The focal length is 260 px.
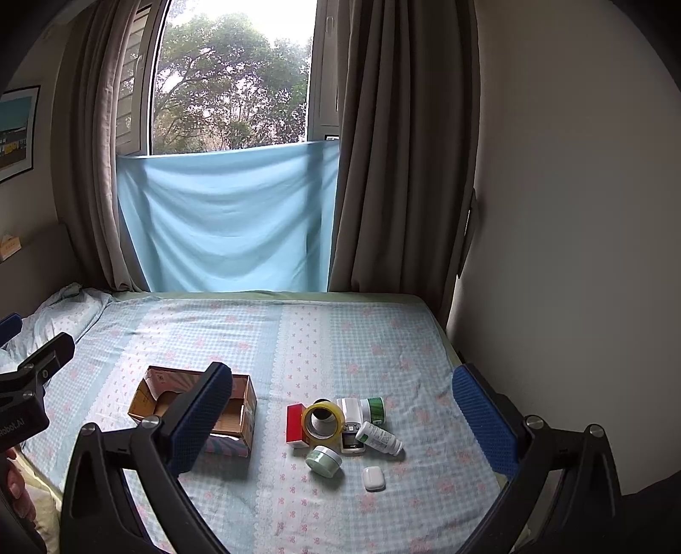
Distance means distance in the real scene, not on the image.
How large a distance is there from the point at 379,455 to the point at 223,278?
114.8 cm

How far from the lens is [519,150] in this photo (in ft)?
1.97

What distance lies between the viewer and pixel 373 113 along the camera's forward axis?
2.565 ft

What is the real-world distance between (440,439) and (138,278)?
1619mm

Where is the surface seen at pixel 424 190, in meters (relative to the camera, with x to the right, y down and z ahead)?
(0.338, -0.409, 0.963)

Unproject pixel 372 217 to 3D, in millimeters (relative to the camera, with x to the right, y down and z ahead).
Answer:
(122, -287, 988)

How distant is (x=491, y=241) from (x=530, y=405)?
58.7 centimetres

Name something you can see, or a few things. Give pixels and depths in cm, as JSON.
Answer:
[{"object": "white bottle", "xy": [379, 438], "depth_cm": 51.6}, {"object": "small white case", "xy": [373, 479], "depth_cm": 45.4}, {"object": "green-capped bottle", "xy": [369, 409], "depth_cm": 57.3}, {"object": "green jar", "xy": [324, 460], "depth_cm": 45.5}, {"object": "tape roll", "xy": [321, 419], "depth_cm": 58.5}, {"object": "red pack", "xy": [295, 424], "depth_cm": 55.8}]

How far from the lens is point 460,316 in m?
1.08

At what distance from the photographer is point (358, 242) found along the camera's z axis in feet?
3.46

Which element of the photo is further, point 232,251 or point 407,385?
point 232,251

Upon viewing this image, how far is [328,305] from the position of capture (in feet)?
3.37

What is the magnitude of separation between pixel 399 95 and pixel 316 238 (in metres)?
0.76

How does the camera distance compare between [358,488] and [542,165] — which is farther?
[542,165]

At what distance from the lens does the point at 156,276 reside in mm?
1257

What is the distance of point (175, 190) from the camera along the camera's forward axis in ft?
3.41

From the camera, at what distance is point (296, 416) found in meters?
0.58

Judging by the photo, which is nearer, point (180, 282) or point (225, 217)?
point (225, 217)
